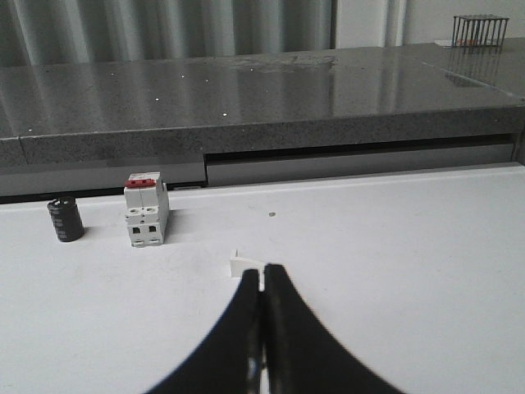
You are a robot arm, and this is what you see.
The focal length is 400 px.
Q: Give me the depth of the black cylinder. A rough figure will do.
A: 47cm.
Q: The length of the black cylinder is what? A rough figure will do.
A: 5cm.
